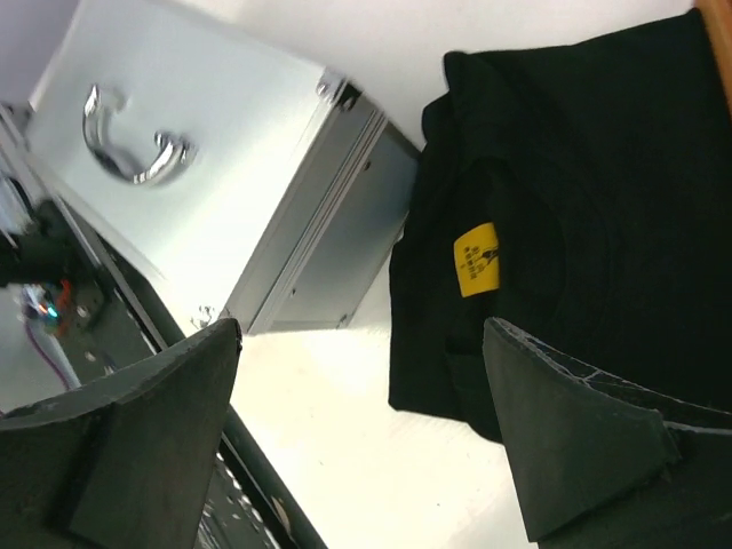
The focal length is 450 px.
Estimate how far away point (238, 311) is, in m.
0.254
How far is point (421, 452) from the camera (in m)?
0.350
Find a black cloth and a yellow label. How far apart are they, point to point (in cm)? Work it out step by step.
Black cloth: pixel (590, 148), depth ≈ 28.9 cm
Yellow label: pixel (476, 248), depth ≈ 30.2 cm
Offset across the image ≈ 9.7 cm
Depth offset = 30.2 − 28.9 = 1.3 cm
Straight-line distance = √(offset across the image² + depth offset²) = √(9.7² + 1.3²) = 9.8 cm
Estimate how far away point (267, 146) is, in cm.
23.8
